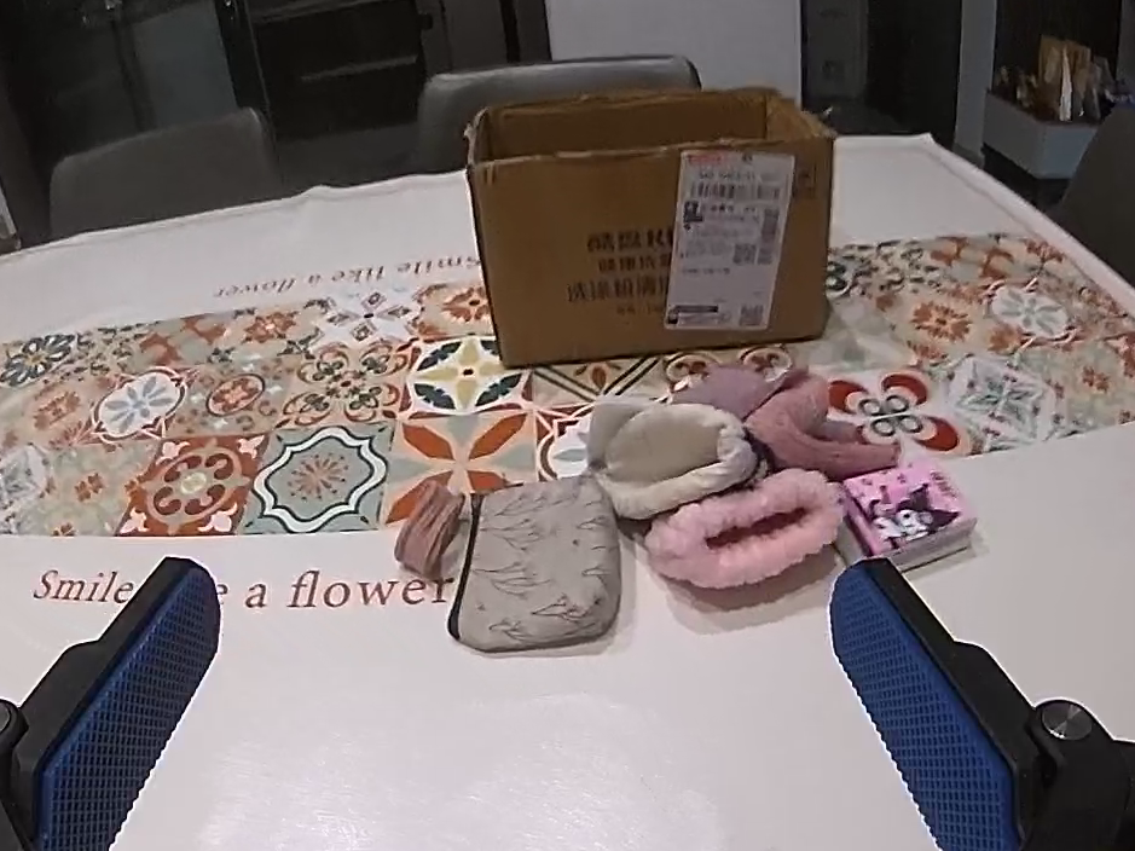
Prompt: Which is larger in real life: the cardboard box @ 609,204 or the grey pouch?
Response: The cardboard box.

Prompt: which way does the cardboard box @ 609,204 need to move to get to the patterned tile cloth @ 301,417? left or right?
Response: Left.

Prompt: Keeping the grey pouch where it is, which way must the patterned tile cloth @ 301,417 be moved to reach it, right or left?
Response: Right.

